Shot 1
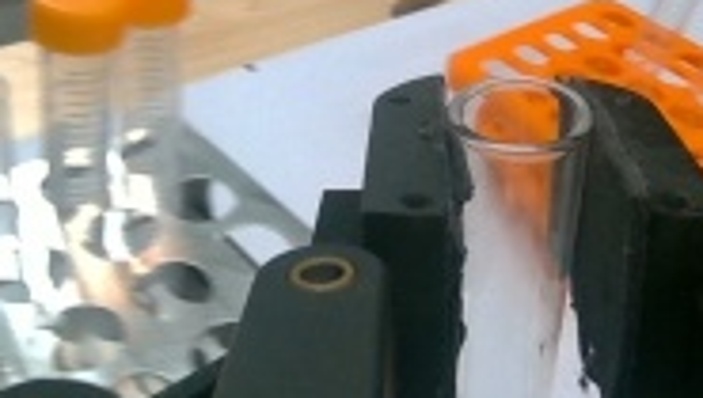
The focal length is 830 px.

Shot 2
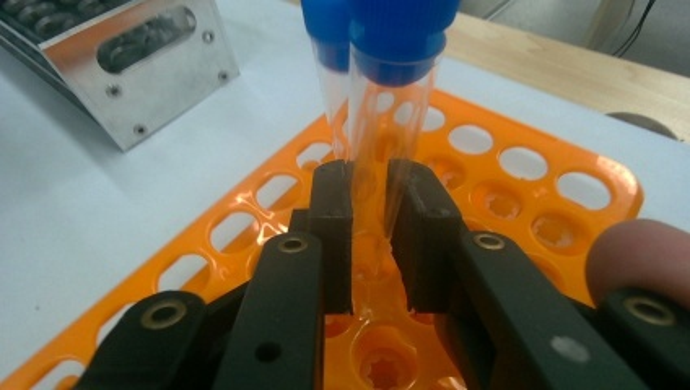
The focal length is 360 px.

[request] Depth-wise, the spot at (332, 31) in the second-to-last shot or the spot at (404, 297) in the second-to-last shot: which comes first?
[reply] The spot at (404, 297) in the second-to-last shot.
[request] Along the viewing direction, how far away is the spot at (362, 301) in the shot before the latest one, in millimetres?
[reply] 71 mm.
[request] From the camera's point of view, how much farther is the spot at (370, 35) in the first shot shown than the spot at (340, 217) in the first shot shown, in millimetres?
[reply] 356 mm.
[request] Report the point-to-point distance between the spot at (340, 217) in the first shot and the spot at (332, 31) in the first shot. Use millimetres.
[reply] 409 mm.
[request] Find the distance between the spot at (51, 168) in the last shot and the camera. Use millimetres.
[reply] 227 mm.
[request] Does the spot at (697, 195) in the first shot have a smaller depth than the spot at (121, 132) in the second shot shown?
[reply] Yes.
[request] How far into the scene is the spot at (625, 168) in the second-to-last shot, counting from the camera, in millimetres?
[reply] 85 mm.
